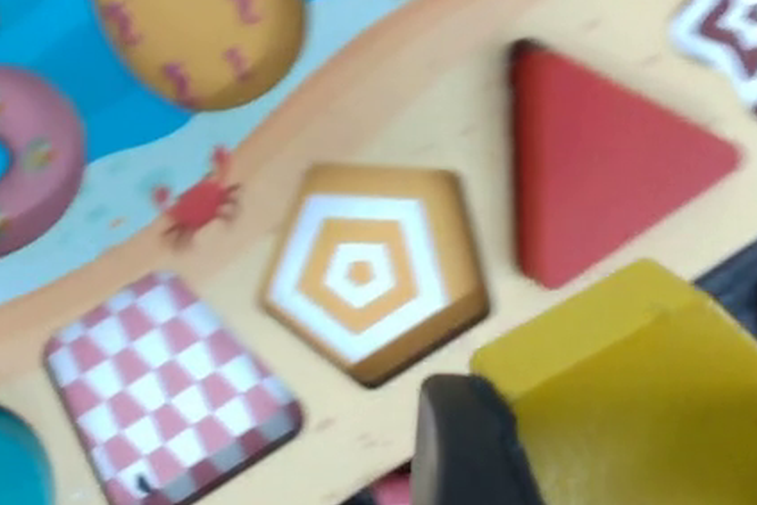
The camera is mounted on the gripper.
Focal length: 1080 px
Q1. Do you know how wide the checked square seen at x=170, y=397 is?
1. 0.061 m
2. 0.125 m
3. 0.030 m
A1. 3.

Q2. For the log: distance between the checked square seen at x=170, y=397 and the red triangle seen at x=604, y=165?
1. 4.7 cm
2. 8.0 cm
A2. 2.

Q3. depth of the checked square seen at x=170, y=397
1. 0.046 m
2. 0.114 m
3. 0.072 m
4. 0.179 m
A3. 4.

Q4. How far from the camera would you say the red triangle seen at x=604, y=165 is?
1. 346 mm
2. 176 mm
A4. 2.

